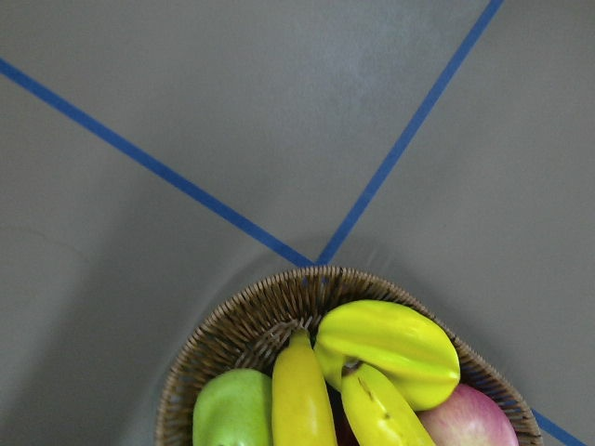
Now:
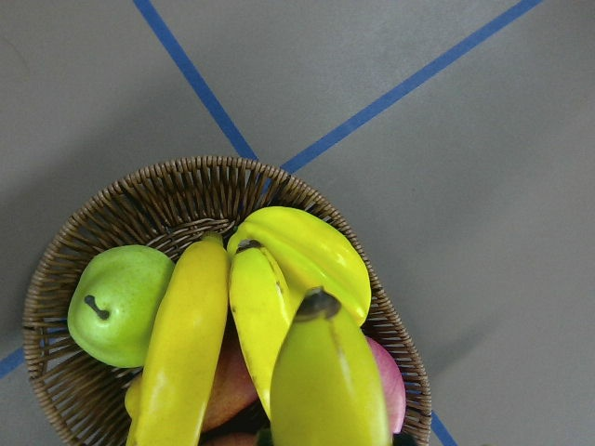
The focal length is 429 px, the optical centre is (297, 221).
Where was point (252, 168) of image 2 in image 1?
[307, 274]
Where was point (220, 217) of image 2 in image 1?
[290, 319]
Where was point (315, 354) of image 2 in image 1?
out of view
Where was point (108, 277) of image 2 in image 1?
[221, 416]
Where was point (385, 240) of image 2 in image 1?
[439, 284]
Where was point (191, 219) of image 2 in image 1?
[265, 330]
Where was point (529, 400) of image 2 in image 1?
out of view
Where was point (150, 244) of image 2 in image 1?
[238, 364]
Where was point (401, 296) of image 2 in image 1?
[471, 329]
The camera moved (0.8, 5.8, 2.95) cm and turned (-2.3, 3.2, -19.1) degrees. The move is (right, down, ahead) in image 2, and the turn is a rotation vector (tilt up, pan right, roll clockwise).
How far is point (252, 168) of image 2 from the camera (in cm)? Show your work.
Match in image 1: (307, 274)
Lens distortion: small
With the camera's turn undone = (307, 274) rotated by (2.3, -3.2, 19.1) degrees = (268, 253)
Shift in y = 253 - 168 = 85 px
Pixels from centre = 253 - 221 = 32 px
Depth = (focal length * move down - pixels from centre * move ahead) / shift = (429 * 5.8 - 32 * 2.95) / 85 = (2488.2 - 94.4) / 85 = 2393.8 / 85 = 28.2 cm
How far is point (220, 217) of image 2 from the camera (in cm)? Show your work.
Match in image 1: (290, 319)
Lens distortion: small
With the camera's turn undone = (290, 319) rotated by (2.3, -3.2, 19.1) degrees = (238, 290)
Shift in y = 290 - 217 = 73 px
Pixels from centre = 290 - 221 = 69 px
Depth = (focal length * move down - pixels from centre * move ahead) / shift = (429 * 5.8 - 69 * 2.95) / 73 = (2488.2 - 203.55) / 73 = 2284.65 / 73 = 31.3 cm
